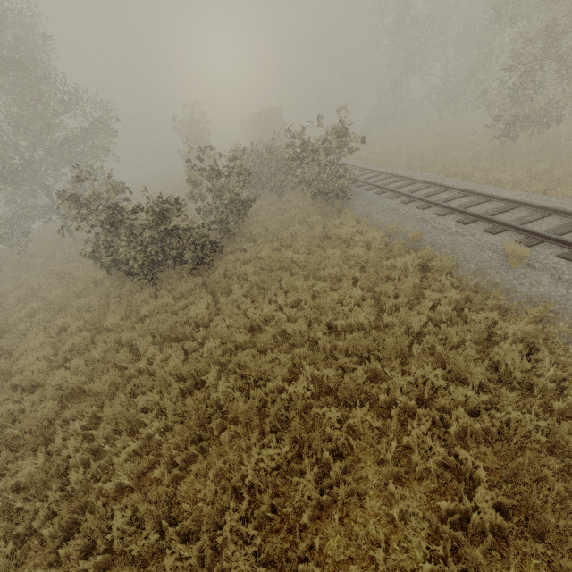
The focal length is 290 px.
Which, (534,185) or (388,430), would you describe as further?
(534,185)

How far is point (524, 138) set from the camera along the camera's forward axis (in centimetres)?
1719

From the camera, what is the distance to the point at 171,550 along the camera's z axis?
12.5 feet

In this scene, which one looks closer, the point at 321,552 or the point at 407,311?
the point at 321,552

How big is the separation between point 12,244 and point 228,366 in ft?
68.7

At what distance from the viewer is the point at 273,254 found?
10.8 meters

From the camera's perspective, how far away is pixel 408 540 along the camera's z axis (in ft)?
12.2

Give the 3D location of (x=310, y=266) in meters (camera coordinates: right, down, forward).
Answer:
(0.83, -0.65, 9.64)

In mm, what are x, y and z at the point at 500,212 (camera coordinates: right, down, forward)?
(6940, -2381, 9234)

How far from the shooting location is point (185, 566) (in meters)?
3.81

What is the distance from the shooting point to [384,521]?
393 cm

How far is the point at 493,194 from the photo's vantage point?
1010 centimetres

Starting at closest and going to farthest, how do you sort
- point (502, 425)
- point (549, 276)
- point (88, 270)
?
point (502, 425) < point (549, 276) < point (88, 270)

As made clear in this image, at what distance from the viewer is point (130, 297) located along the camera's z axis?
10.9m

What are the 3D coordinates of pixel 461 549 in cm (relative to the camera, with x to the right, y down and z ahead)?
(218, 326, 354)

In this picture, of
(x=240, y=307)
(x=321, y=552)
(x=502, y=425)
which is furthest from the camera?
(x=240, y=307)

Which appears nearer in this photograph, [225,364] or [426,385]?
[426,385]

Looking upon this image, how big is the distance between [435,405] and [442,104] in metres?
31.0

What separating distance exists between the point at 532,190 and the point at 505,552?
39.2ft

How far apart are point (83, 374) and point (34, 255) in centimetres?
1701

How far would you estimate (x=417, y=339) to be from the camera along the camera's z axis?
21.4 feet
